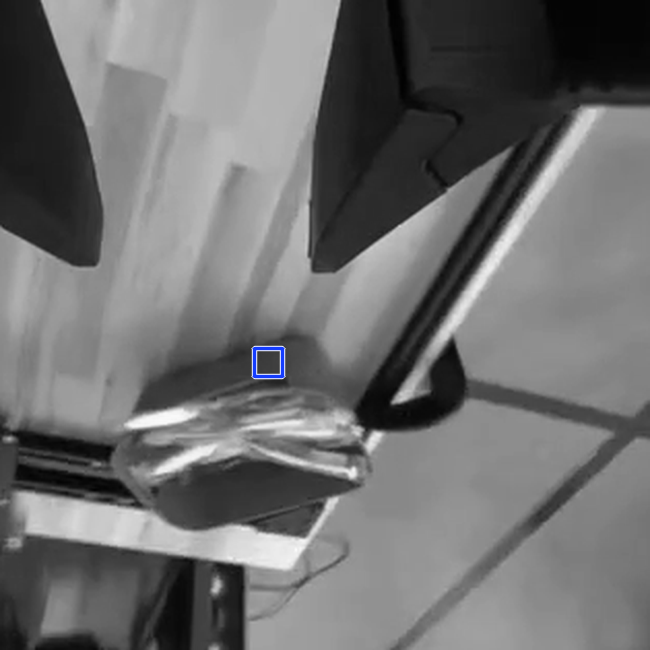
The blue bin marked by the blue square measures 0.213 metres across.
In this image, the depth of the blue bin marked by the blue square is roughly 0.557 metres.
